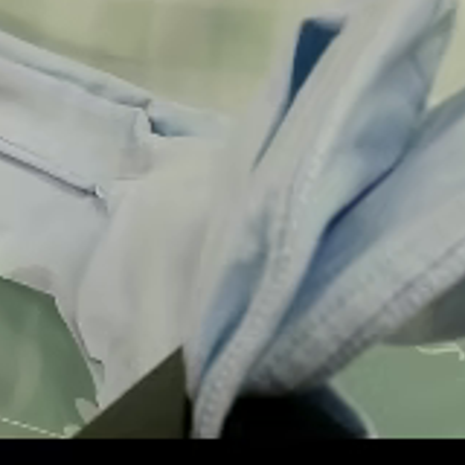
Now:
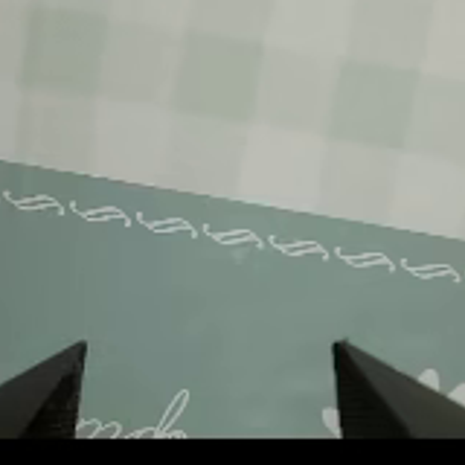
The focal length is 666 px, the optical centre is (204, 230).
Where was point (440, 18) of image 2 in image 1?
out of view
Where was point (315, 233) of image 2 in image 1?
out of view
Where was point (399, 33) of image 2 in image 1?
out of view
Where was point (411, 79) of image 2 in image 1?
out of view
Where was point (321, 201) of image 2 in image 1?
out of view
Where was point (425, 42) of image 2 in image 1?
out of view
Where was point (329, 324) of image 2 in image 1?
out of view
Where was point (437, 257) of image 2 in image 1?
out of view
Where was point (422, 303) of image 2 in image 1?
out of view
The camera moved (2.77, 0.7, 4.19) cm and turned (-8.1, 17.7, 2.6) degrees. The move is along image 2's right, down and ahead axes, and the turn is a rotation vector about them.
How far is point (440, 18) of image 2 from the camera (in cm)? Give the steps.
In image 1: out of view, so can't triangulate
Estimated depth ≈ 34.3 cm
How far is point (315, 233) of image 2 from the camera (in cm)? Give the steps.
In image 1: out of view, so can't triangulate
Estimated depth ≈ 36.3 cm
